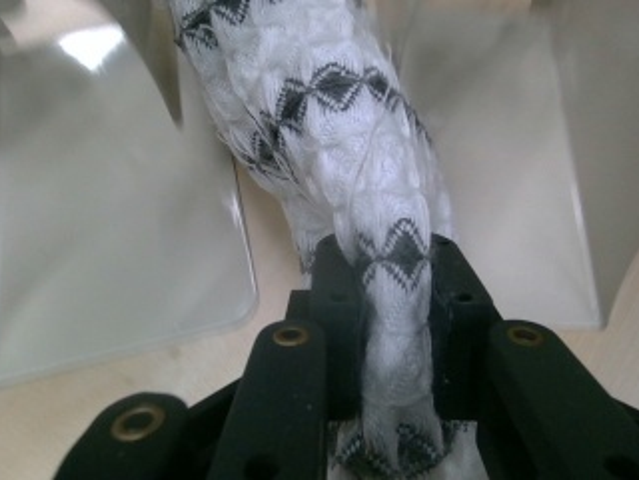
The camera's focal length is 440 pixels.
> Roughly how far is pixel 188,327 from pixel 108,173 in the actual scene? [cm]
6.6
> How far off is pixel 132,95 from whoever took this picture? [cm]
17.4
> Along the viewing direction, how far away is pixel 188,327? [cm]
14.0
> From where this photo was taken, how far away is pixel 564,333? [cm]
13.6
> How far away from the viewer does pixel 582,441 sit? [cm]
4.9
